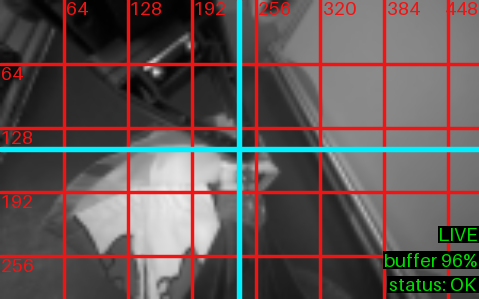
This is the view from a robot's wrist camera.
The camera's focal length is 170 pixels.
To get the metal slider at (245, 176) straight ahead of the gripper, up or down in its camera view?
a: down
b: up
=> b: up
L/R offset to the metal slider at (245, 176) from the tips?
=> right: 0.4cm
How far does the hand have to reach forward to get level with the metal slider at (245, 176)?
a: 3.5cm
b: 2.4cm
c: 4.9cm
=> b: 2.4cm
